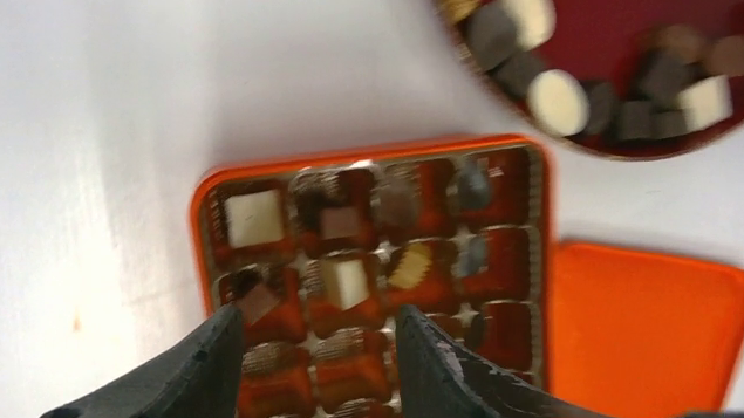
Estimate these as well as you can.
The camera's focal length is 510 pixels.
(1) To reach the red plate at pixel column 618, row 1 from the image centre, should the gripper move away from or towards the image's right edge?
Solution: Towards
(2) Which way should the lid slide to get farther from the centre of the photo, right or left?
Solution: Right
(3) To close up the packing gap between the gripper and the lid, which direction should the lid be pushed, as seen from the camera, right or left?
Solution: Left
